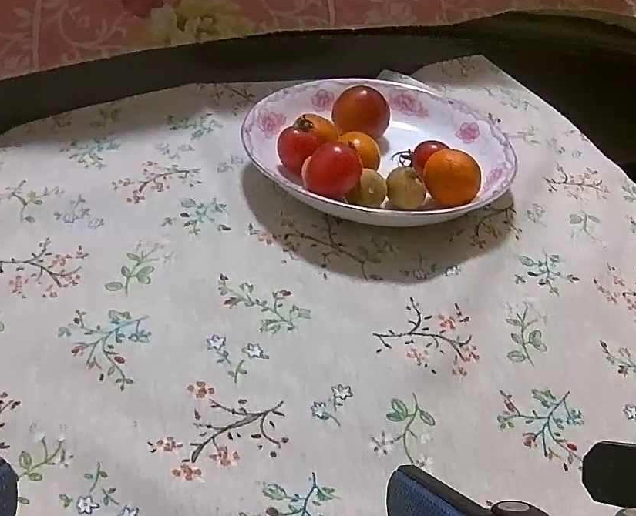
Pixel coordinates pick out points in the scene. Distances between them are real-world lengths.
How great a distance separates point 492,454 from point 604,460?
0.288 ft

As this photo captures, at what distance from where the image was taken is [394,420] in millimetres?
246

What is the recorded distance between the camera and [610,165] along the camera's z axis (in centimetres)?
44.4

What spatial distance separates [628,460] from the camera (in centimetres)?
14.5

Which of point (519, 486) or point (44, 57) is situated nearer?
point (519, 486)

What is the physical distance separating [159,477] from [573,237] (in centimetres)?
29.8

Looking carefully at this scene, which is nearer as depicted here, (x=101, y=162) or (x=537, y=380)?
(x=537, y=380)

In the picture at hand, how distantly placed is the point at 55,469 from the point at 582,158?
0.441 m

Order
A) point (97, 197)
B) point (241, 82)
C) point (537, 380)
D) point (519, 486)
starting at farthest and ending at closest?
point (241, 82) → point (97, 197) → point (537, 380) → point (519, 486)

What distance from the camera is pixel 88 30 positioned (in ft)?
1.345

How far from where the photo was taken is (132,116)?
0.444 metres

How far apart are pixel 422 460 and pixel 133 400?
13.0cm

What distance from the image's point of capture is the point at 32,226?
33.1 centimetres

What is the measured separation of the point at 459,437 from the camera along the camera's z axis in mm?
243

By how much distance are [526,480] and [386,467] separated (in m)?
0.064

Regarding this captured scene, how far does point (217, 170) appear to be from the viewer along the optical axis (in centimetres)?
38.9

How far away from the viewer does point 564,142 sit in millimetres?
467

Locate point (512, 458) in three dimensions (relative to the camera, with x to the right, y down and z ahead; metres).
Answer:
(0.090, 0.085, 0.236)

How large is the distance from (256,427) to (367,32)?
38.2 centimetres

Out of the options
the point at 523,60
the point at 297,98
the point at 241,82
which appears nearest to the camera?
the point at 297,98

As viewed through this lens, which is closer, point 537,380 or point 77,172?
point 537,380

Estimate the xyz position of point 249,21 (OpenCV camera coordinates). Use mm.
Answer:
(-49, -197, 450)

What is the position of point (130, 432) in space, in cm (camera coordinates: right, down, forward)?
(-7.8, 7.4, 22.7)
